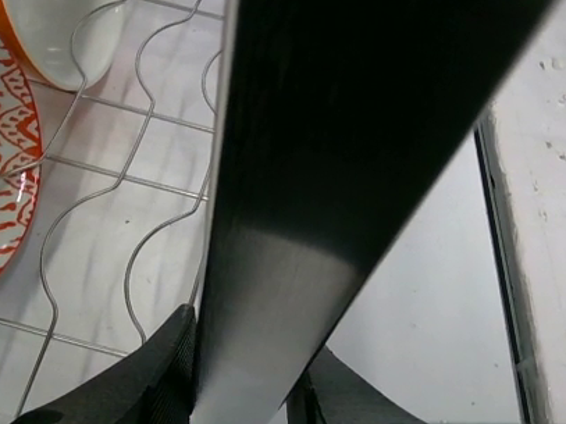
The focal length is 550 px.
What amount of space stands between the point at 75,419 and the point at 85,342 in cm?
20.2

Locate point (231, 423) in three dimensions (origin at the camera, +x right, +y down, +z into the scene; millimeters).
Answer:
(-12, 49, 122)

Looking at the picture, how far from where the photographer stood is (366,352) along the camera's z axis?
0.928ft

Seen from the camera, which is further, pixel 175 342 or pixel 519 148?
pixel 519 148

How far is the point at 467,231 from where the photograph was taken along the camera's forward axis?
1.101ft

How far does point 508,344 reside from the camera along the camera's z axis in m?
0.30

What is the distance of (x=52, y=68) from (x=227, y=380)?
23.9 centimetres

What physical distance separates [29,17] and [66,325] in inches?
6.22

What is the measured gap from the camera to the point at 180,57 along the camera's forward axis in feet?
1.23

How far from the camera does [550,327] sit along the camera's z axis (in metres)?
0.30

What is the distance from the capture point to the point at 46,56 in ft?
0.93

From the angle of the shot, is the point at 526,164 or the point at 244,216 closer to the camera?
the point at 244,216

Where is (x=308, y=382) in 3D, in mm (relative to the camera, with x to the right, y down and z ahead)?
(4, 30, 93)

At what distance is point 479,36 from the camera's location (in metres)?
0.04

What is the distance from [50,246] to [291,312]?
0.24 m

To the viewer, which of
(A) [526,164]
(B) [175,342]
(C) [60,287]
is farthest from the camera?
(A) [526,164]

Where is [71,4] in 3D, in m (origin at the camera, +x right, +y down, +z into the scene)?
(-0.115, -0.112, 0.299)

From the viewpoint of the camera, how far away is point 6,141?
26.5 centimetres

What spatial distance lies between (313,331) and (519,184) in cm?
31.2

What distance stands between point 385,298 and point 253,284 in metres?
0.24

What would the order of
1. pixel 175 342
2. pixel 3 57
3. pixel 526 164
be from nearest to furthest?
pixel 175 342 → pixel 3 57 → pixel 526 164

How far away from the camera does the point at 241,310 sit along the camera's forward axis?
78mm

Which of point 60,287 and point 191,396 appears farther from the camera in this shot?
point 60,287
